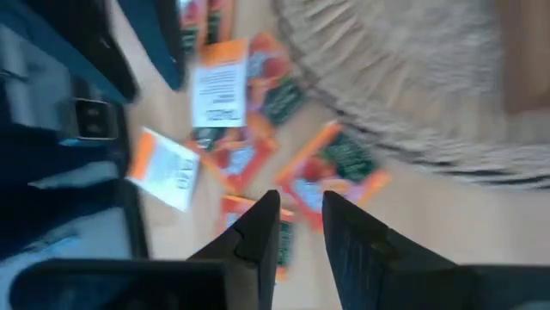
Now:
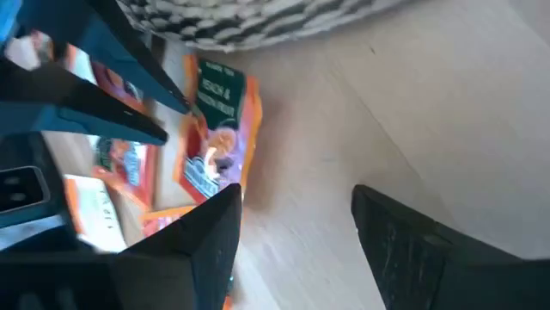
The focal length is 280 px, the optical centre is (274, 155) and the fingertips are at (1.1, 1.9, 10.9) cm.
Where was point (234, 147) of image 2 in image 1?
[348, 193]
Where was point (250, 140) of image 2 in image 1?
[365, 195]
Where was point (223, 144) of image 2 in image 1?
[341, 188]
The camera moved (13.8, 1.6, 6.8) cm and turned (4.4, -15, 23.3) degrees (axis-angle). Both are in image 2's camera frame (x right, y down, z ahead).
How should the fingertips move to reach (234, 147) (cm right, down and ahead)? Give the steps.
Same point in image 1: (348, 193)
Lens distortion: small
With the camera's turn undone = (348, 193) rotated by (-4.4, 15, -23.3) degrees = (449, 168)
Shift in x = 449 - 234 = 215 px
Pixels from centre = 449 - 274 = 175 px
Depth = (focal length · move right - pixels from centre · move ahead) / shift = (280 · 13.8 - 175 · 6.8) / 215 = (3864 - 1190) / 215 = 2674 / 215 = 12.4 cm
Right of the camera = (x - centre x) · depth / focal length = (234 - 274) · 12.4 / 280 = -1.8 cm
Down from the camera = (y - centre y) · depth / focal length = (147 - 155) · 12.4 / 280 = -0.4 cm
Offset = (right, down, depth) - fingertips = (-1.8, -0.4, 12.4) - (1.1, 1.9, 10.9) = (-2.9, -2.3, 1.5) cm
Between the fingers? no
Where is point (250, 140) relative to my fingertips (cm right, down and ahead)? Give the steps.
Same point in image 1: (365, 195)
Lens distortion: small
With the camera's turn undone = (365, 195) rotated by (-4.4, 15, -23.3) degrees = (470, 162)
Shift in x = 470 - 250 = 220 px
Pixels from centre = 470 - 274 = 196 px
Depth = (focal length · move right - pixels from centre · move ahead) / shift = (280 · 13.8 - 196 · 6.8) / 220 = (3864 - 1332.8) / 220 = 2531.2 / 220 = 11.5 cm
Right of the camera = (x - centre x) · depth / focal length = (250 - 274) · 11.5 / 280 = -1.0 cm
Down from the camera = (y - centre y) · depth / focal length = (140 - 155) · 11.5 / 280 = -0.6 cm
Offset = (right, down, depth) - fingertips = (-1.0, -0.6, 11.5) - (1.1, 1.9, 10.9) = (-2.1, -2.5, 0.6) cm
Between the fingers? no
